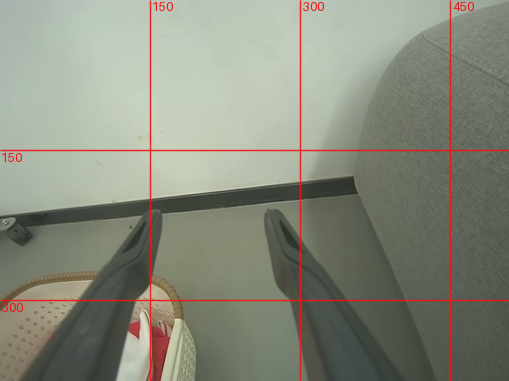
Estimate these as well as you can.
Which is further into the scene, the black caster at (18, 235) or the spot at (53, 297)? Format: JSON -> {"estimate": "black caster at (18, 235)"}
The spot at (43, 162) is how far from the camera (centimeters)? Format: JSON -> {"estimate_cm": 51.8}
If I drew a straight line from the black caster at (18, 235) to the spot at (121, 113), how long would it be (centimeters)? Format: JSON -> {"estimate_cm": 46.7}
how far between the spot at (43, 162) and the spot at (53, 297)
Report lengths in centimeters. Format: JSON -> {"estimate_cm": 31.8}
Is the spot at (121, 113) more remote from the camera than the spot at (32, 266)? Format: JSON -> {"estimate": false}
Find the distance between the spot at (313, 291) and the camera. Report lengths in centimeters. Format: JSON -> {"estimate_cm": 7.3}
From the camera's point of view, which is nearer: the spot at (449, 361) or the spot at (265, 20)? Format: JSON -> {"estimate": "spot at (449, 361)"}
